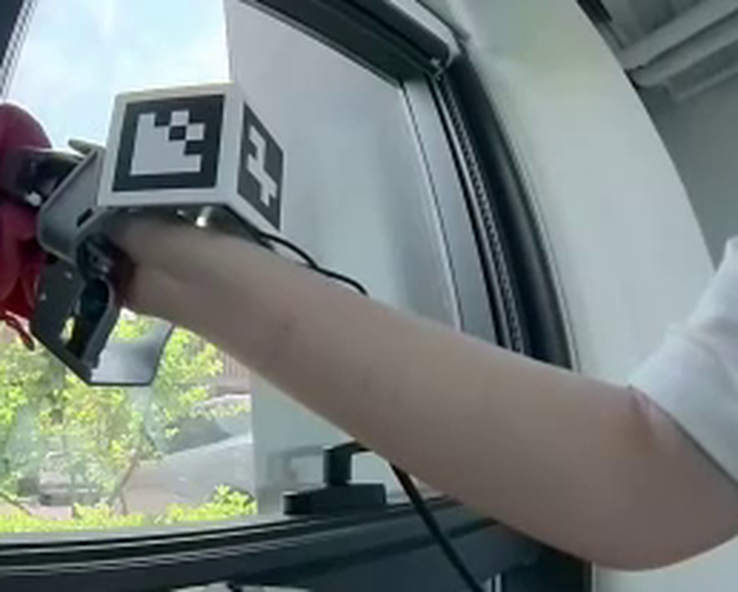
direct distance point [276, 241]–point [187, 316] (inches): 2.3
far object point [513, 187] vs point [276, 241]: point [513, 187]
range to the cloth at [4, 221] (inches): 8.0
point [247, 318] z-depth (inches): 7.5
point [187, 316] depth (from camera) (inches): 7.8
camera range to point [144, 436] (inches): 12.5
